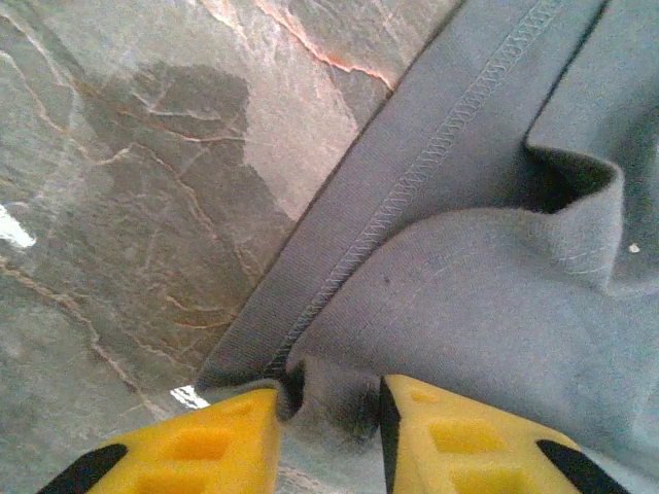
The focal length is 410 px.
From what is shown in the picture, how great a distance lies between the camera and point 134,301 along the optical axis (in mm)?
92

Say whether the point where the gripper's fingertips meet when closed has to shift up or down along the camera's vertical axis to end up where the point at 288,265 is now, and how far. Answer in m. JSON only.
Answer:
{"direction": "up", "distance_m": 0.030}

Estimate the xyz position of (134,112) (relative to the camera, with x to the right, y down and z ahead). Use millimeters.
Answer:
(-39, -27, 81)

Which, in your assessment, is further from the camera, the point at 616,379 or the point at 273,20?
the point at 616,379

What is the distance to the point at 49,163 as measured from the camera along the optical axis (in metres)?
0.079

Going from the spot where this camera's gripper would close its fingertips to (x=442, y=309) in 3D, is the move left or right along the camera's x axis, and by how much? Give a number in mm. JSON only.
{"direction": "right", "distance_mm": 32}

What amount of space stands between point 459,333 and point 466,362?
0.011 meters

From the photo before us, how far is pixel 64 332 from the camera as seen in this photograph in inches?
3.50

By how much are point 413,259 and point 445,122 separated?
1.44 inches

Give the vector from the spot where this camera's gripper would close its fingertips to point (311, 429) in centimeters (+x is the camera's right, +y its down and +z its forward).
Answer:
(-0.4, 1.0, 0.5)

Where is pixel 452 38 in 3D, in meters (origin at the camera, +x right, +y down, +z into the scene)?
(0.032, -0.052, 0.099)

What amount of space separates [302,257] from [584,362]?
111 mm

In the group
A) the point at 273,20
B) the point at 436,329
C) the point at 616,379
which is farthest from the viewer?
the point at 616,379

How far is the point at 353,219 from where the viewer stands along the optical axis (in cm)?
10.4

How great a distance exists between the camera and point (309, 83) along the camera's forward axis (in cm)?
9.1

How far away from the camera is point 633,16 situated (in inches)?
4.50

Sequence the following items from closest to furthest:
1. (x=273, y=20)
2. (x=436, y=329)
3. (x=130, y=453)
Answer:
(x=130, y=453) < (x=273, y=20) < (x=436, y=329)

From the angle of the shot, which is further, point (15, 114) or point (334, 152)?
point (334, 152)

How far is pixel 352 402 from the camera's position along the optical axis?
0.103 metres

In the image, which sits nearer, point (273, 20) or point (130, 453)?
point (130, 453)

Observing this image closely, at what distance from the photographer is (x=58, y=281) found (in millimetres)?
85

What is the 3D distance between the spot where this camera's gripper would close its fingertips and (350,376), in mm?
15

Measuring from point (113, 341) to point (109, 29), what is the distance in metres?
0.066

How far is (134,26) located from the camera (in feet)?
0.254

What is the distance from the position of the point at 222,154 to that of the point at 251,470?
0.062 metres

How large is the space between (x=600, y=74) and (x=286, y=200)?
98 mm

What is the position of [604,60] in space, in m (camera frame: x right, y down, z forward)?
(0.080, -0.054, 0.115)
